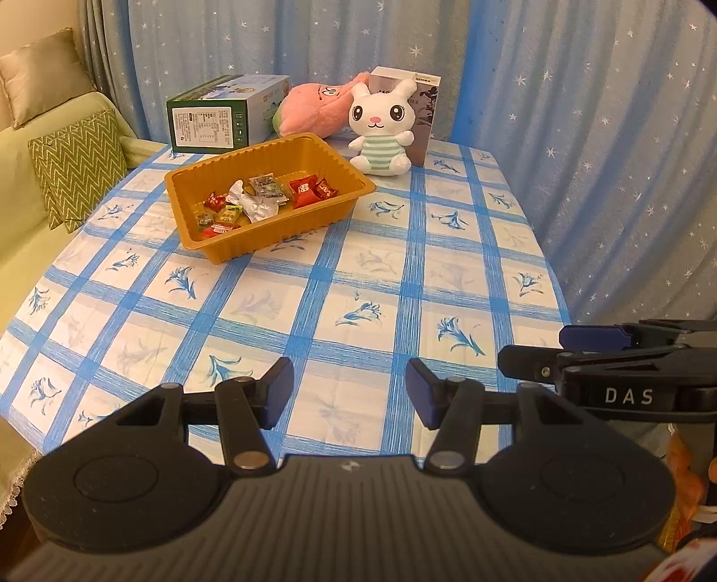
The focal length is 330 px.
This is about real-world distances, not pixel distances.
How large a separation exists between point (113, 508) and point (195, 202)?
55.0 cm

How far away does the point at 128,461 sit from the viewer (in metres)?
0.05

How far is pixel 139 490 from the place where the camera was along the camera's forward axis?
4.4 centimetres

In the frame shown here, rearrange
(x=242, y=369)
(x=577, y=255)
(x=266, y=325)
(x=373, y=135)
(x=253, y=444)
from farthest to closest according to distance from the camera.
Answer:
(x=577, y=255) → (x=373, y=135) → (x=266, y=325) → (x=242, y=369) → (x=253, y=444)

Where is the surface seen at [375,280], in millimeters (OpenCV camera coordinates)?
(32, -3, 432)

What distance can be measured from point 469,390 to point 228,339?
31.6 cm

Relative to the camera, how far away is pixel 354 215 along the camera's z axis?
0.52 metres

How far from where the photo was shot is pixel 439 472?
0.06 meters

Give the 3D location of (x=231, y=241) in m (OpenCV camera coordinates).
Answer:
(-0.149, -0.053, 0.402)

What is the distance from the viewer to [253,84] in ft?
2.15

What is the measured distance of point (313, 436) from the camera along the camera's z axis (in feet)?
0.95

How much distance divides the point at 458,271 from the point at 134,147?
1356mm

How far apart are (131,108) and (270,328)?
143.5 centimetres

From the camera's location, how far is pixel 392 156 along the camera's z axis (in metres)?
0.57

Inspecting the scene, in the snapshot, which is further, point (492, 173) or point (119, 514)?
point (492, 173)

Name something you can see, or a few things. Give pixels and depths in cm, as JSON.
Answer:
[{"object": "table", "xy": [359, 287], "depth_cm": 42.3}, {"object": "green box", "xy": [224, 114], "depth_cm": 58.1}, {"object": "snacks", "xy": [265, 202], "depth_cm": 47.9}, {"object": "pink plush", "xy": [314, 110], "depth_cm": 62.4}, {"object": "white rabbit", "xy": [381, 130], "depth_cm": 55.3}, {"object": "carton", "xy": [424, 112], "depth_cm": 58.0}]

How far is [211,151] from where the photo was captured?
0.64 metres

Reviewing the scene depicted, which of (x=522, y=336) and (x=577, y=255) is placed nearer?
(x=522, y=336)
